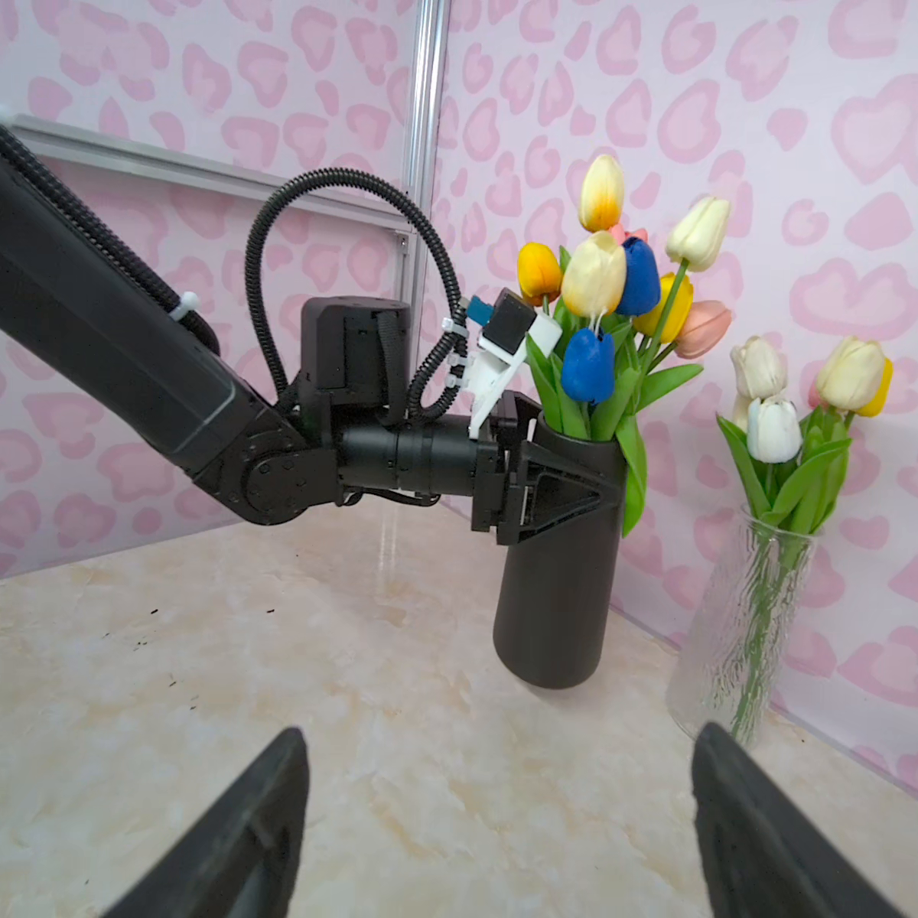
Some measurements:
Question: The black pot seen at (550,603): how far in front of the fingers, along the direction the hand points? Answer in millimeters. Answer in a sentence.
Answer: For the fingertips to be even with the black pot seen at (550,603), the arm must advance 251 mm.

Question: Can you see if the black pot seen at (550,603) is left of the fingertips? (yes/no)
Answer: No.

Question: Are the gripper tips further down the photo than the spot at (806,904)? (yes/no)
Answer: No.

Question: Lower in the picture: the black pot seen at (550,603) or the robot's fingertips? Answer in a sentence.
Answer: The robot's fingertips are lower in the picture.

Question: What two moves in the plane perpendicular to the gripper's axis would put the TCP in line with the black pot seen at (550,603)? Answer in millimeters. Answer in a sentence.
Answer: The alignment correction needed for the black pot seen at (550,603) in the gripper's own frame is 45 mm right and 187 mm down.

